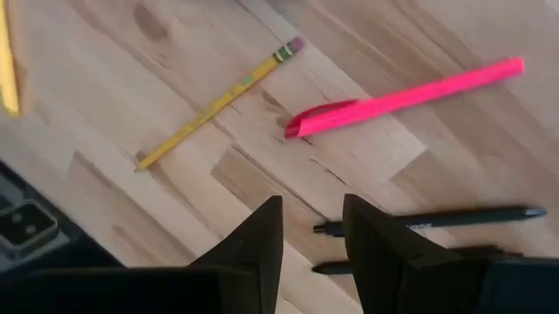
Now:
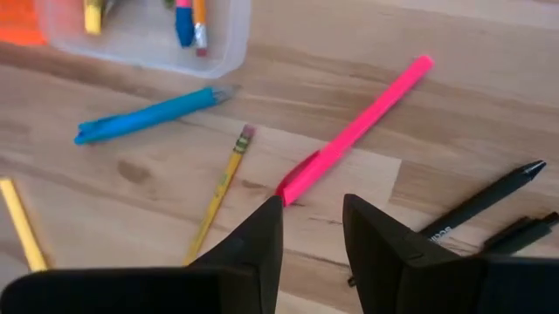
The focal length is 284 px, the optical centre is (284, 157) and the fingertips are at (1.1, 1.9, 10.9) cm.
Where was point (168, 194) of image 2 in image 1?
[180, 66]
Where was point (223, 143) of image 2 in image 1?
[265, 43]
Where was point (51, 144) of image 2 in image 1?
out of view
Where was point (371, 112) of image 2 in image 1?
[430, 90]
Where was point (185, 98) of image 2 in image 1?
out of view
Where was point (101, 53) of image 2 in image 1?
out of view
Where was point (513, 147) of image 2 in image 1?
[531, 186]
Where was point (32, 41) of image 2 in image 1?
out of view
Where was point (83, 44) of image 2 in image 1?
out of view
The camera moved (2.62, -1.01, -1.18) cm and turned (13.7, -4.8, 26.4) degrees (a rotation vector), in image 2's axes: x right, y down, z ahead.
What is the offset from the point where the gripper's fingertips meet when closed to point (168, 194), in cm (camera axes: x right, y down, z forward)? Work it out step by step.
Match in image 1: (180, 66)
Lens distortion: small
Corrected for the turn = (180, 66) rotated by (-13.7, 4.8, -26.4) degrees = (195, 183)
Shift in x = 195 − 168 = 27 px
Pixels from centre = 195 − 284 = -89 px
Depth = (focal length × move right − pixels from centre × move ahead) ÷ shift = (284 × 2.62 − (-89) × (-1.18)) ÷ 27 = (744.08 − 105.02) ÷ 27 = 639.06 ÷ 27 = 23.7 cm
Right of the camera = (x − centre x) × depth ÷ focal length = (168 − 284) × 23.7 ÷ 284 = -9.7 cm
Down from the camera = (y − centre y) × depth ÷ focal length = (194 − 157) × 23.7 ÷ 284 = 3.1 cm
From the fingertips = (right, down, depth) − fingertips = (-9.7, 3.1, 23.7) − (1.1, 1.9, 10.9) = (-10.8, 1.2, 12.8) cm
Would the fingertips close on that exact spot? no
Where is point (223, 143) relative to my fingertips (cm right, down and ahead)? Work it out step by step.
Match in image 1: (265, 43)
Lens distortion: small
Corrected for the turn = (265, 43) rotated by (-13.7, 4.8, -26.4) degrees = (258, 128)
Shift in x = 258 − 223 = 35 px
Pixels from centre = 258 − 284 = -26 px
Depth = (focal length × move right − pixels from centre × move ahead) ÷ shift = (284 × 2.62 − (-26) × (-1.18)) ÷ 35 = (744.08 − 30.68) ÷ 35 = 713.4 ÷ 35 = 20.4 cm
Right of the camera = (x − centre x) × depth ÷ focal length = (223 − 284) × 20.4 ÷ 284 = -4.4 cm
Down from the camera = (y − centre y) × depth ÷ focal length = (143 − 157) × 20.4 ÷ 284 = -1.0 cm
From the fingertips = (right, down, depth) − fingertips = (-4.4, -1.0, 20.4) − (1.1, 1.9, 10.9) = (-5.5, -2.9, 9.5) cm
Would the fingertips close on that exact spot? no
